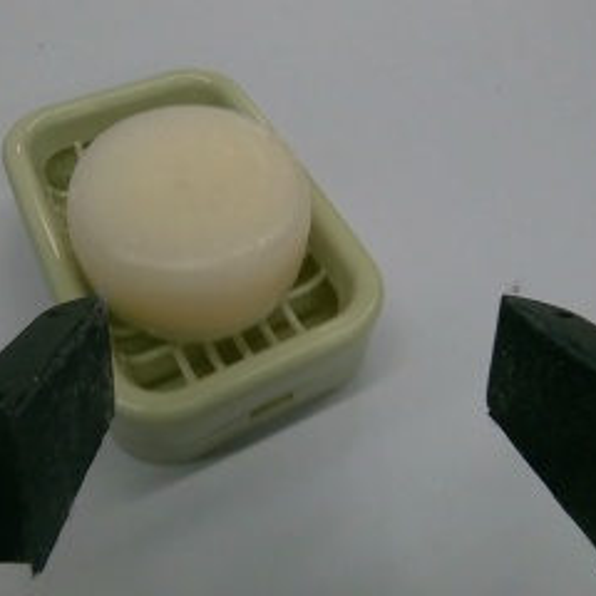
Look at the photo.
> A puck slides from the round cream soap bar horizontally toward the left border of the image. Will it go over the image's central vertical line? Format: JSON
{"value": "no"}
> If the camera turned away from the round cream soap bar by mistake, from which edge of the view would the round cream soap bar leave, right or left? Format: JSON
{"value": "left"}
